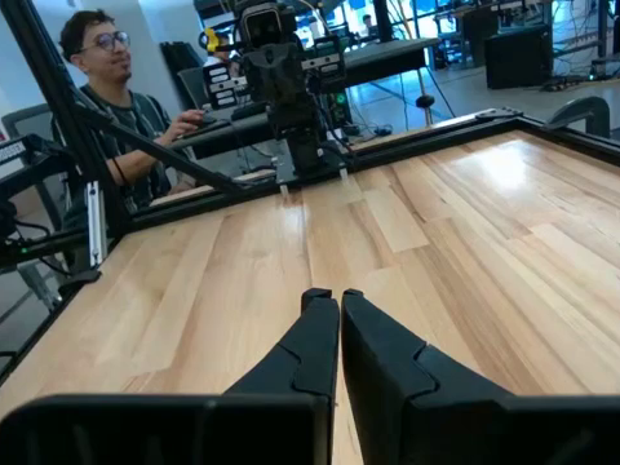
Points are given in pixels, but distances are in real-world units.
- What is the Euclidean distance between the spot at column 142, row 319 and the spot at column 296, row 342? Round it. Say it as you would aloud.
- Forty-four centimetres
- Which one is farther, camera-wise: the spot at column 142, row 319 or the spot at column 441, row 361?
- The spot at column 142, row 319
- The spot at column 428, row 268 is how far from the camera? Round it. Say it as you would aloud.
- Forty-two centimetres
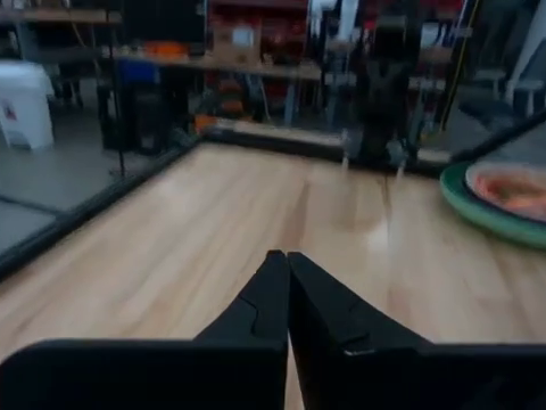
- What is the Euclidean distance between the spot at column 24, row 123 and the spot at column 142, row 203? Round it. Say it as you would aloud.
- Three hundred fifty-nine centimetres
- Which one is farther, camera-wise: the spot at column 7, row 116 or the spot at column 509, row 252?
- The spot at column 7, row 116
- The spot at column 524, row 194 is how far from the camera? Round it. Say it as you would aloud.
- Sixty centimetres
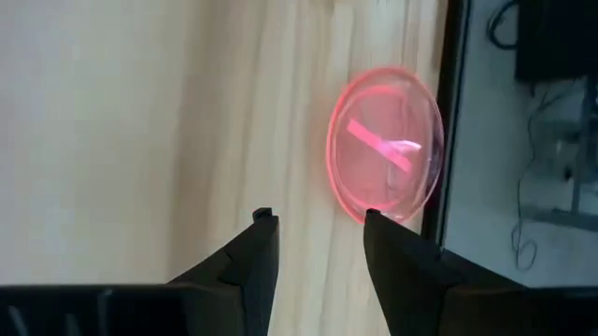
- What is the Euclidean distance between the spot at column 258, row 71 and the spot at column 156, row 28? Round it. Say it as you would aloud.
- Eight centimetres
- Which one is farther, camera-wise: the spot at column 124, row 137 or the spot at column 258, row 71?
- The spot at column 258, row 71
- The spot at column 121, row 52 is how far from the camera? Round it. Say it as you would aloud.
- Nineteen centimetres
